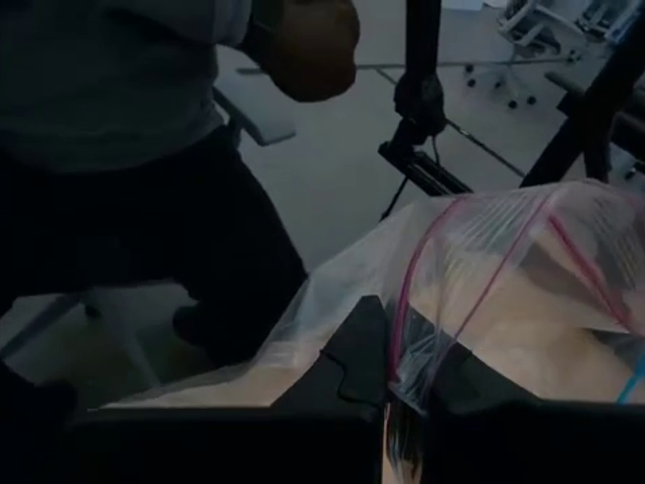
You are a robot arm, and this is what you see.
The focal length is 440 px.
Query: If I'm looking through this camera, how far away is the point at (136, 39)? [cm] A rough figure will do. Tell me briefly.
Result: Somewhere near 55 cm.
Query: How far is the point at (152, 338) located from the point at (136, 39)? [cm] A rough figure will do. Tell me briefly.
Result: Approximately 78 cm.
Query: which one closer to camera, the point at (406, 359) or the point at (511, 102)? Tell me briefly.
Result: The point at (406, 359) is nearer.
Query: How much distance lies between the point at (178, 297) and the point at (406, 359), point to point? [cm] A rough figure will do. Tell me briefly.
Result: About 122 cm.
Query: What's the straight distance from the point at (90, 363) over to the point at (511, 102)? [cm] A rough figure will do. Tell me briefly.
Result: Straight line: 361 cm.
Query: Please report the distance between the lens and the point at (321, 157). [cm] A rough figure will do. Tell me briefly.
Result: Approximately 215 cm.
